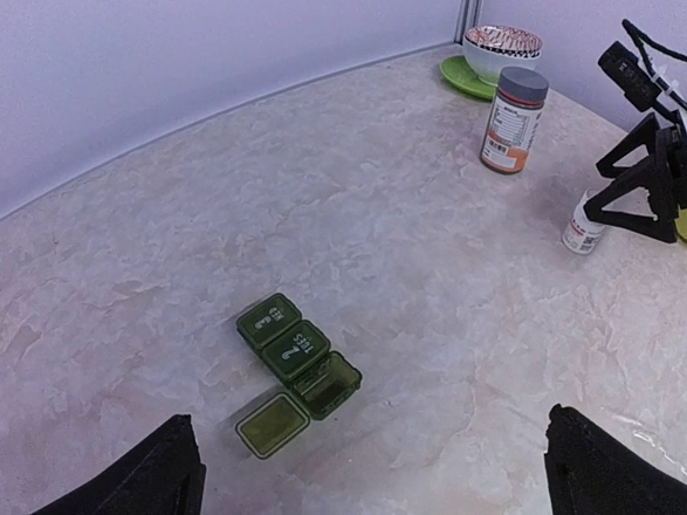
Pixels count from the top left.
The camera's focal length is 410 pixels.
Prompt: Should the TCP slide left or right to align with the green pill organiser seen at (317, 377)? Tell me briefly.
Response: Left, no doubt.

